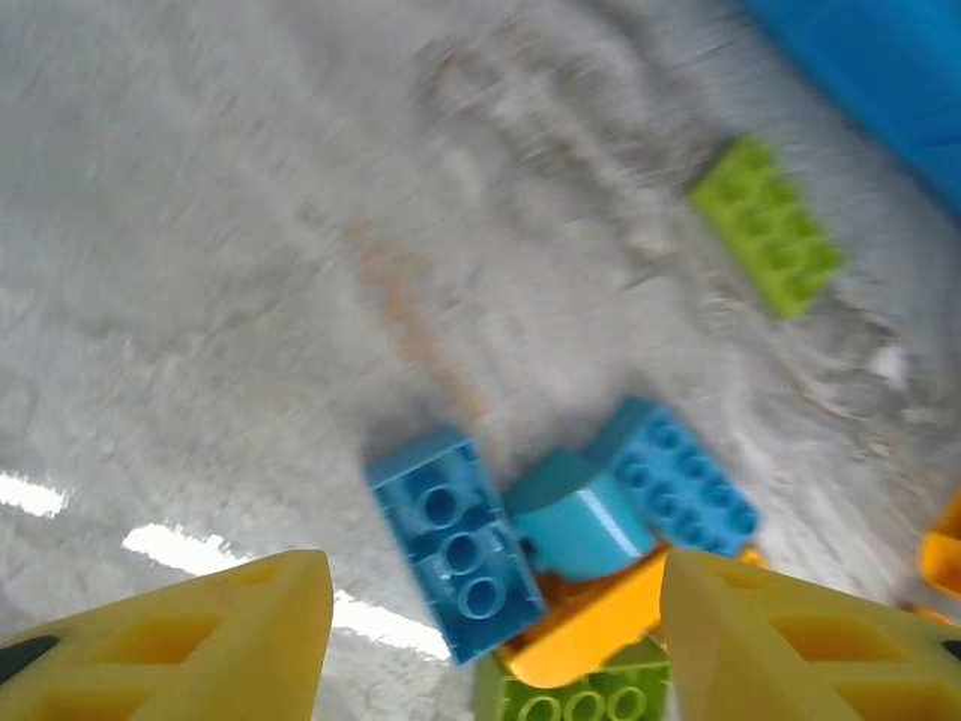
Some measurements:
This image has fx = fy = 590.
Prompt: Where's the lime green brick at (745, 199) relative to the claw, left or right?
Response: Right

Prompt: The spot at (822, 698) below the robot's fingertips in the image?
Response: Yes

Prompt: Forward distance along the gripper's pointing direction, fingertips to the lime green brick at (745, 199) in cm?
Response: About 14.3 cm

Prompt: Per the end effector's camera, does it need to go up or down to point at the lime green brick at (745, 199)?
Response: Up

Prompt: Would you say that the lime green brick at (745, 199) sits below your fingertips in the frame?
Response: No

